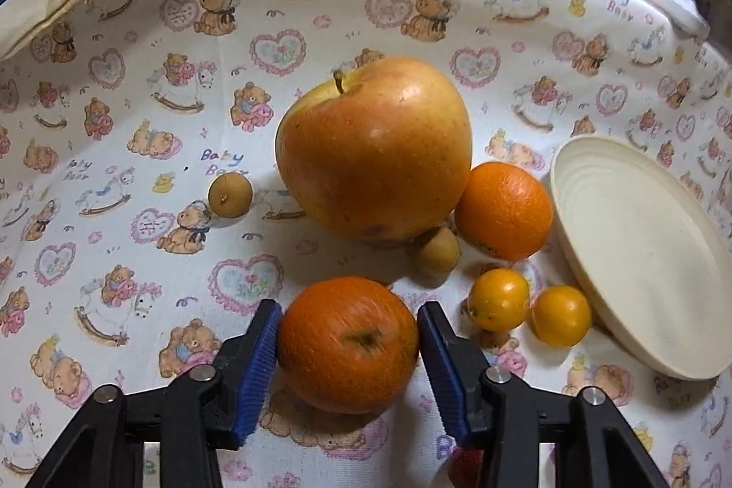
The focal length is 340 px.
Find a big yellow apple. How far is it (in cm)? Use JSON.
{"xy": [374, 149], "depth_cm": 11.1}
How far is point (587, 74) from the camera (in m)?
0.196
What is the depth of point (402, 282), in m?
0.157
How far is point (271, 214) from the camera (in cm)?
18.2
